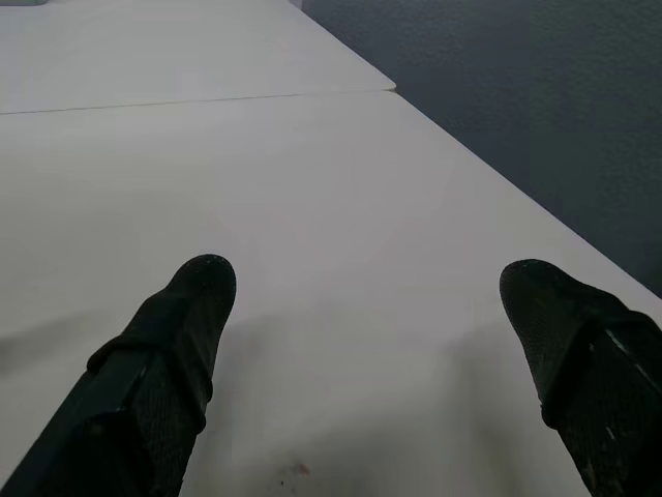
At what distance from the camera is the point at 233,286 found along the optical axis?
0.340 ft

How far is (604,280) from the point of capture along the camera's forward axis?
0.630ft

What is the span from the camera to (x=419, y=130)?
12.23 inches

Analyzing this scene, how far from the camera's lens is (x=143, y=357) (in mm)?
62

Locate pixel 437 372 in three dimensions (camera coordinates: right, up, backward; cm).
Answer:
(3.7, -4.1, -13.6)

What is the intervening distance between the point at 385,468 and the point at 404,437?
0.036 feet

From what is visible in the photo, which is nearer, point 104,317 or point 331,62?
point 104,317

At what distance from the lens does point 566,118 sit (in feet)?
1.325

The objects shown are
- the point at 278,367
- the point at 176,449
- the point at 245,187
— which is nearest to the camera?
the point at 176,449

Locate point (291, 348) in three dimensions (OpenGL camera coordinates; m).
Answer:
(-0.012, -0.033, -0.136)

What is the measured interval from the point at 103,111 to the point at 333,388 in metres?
0.235

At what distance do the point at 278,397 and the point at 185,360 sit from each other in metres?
0.060

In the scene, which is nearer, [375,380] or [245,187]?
[375,380]

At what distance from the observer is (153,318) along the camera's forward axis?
7.1 cm

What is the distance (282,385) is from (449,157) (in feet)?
0.691

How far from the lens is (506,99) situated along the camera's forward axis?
449 mm

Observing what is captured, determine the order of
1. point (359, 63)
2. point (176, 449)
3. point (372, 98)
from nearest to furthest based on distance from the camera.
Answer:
point (176, 449), point (372, 98), point (359, 63)

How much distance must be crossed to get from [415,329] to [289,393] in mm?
52

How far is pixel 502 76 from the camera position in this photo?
0.447 meters

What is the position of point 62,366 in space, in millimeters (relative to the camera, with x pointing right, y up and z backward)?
(-82, -36, -125)

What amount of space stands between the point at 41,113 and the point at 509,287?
278mm

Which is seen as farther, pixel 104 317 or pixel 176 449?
pixel 104 317

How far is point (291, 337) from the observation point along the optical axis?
138 millimetres
